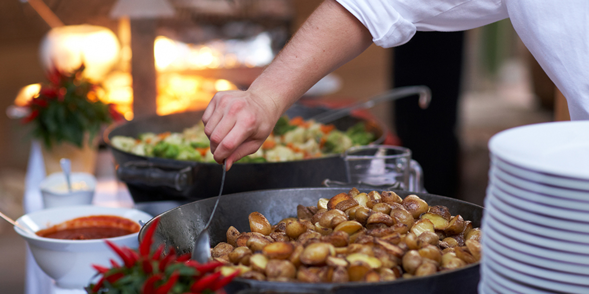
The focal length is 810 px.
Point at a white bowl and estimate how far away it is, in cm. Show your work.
Location: (75, 251)
Endpoints: (31, 250), (151, 217)
Size in pixels = √((151 - 31)² + (250 - 217)²) = 124 px
Real size ≈ 19.0 cm
Depth = focal length · real size / size in pixels = 810 · 19.0 / 124 = 124.1 cm
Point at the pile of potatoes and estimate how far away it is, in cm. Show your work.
Location: (353, 242)
Endpoints: (211, 251), (480, 232)
Size in pixels = √((480 - 211)² + (251 - 232)²) = 270 px
Real size ≈ 33.6 cm
Depth = focal length · real size / size in pixels = 810 · 33.6 / 270 = 100.8 cm
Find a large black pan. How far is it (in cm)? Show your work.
Location: (208, 173)
Endpoints: (118, 166), (382, 140)
Size in pixels = √((382 - 118)² + (166 - 140)²) = 265 px
Real size ≈ 46.2 cm
Depth = focal length · real size / size in pixels = 810 · 46.2 / 265 = 141.2 cm
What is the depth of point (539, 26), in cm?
119.1
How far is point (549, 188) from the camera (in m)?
0.85
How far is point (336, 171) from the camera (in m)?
1.48
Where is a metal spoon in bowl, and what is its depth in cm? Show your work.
Location: (203, 235)
Endpoints: (198, 261), (223, 161)
Size in pixels = √((223 - 198)² + (261 - 161)²) = 103 px
Real size ≈ 12.6 cm
Depth = focal length · real size / size in pixels = 810 · 12.6 / 103 = 99.1 cm
